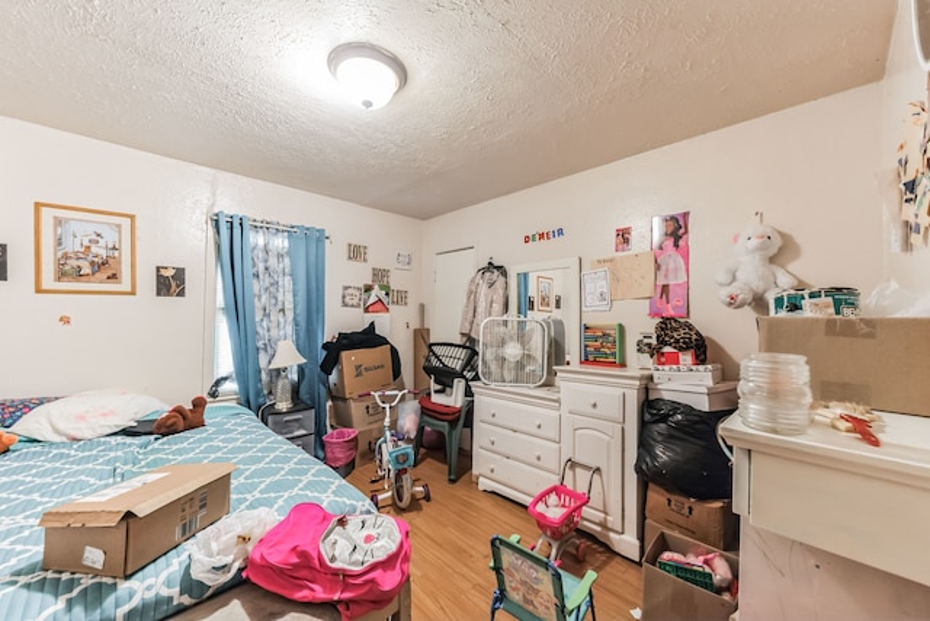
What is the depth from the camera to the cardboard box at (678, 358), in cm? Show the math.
Edge pixels: (653, 357), (695, 357)
Actual size across the line of sight ≈ 22.6 cm
Size in the image = 695 − 653 = 42 px
Focal length ≈ 360 px
Depth = focal length × actual size / size in the image = 360 × 22.6 / 42 = 193.7 cm
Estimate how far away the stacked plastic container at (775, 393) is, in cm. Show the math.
Edge pixels: (776, 352), (776, 434)
Actual size across the line of sight ≈ 15.7 cm
Size in the image = 434 − 352 = 82 px
Depth = focal length × actual size / size in the image = 360 × 15.7 / 82 = 68.9 cm
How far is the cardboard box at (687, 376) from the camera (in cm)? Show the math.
Edge pixels: (652, 377), (722, 374)
Actual size across the line of sight ≈ 36.6 cm
Size in the image = √((722 − 652)² + (377 − 374)²) = 70 px
Depth = focal length × actual size / size in the image = 360 × 36.6 / 70 = 188.2 cm
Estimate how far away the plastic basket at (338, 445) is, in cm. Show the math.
Edge pixels: (340, 427), (340, 468)
Actual size across the line of sight ≈ 31.8 cm
Size in the image = 468 − 427 = 41 px
Depth = focal length × actual size / size in the image = 360 × 31.8 / 41 = 279.2 cm
